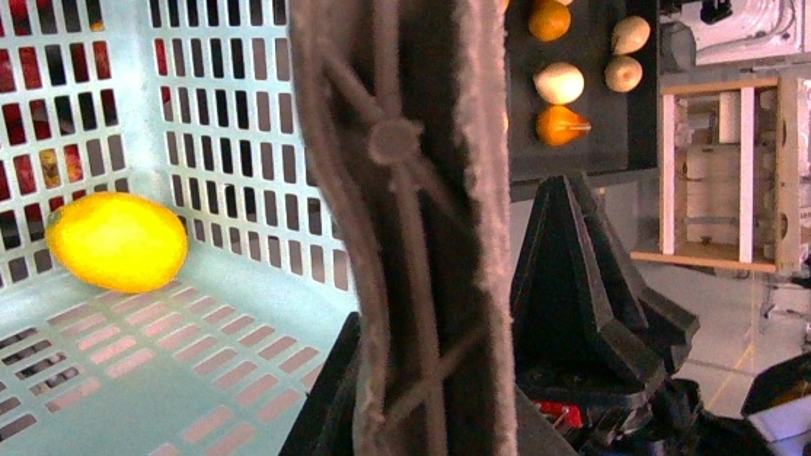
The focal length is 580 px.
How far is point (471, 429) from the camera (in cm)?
7.0
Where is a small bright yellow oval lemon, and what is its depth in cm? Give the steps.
Location: (120, 242)
Opposite edges: (48, 220), (184, 259)
Apparent size = √((184 - 48)² + (259 - 220)²) = 141 px
Physical size ≈ 7.7 cm
Depth = focal length × physical size / apparent size = 580 × 7.7 / 141 = 31.7 cm
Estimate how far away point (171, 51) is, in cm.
33.1
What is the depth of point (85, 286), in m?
0.346
